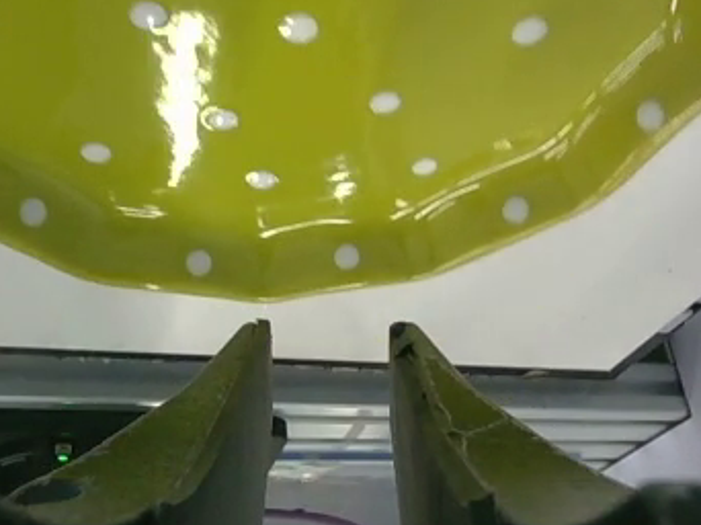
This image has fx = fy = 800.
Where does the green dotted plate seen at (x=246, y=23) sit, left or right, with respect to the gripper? left
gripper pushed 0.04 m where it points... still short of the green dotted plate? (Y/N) Y
